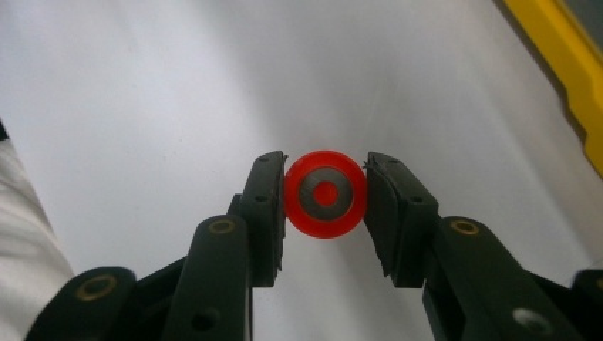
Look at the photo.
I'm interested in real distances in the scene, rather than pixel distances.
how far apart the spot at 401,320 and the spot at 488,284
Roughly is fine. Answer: 5 inches
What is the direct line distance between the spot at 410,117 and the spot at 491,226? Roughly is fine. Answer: 3 inches
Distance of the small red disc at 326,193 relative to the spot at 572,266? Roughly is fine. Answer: 6 inches
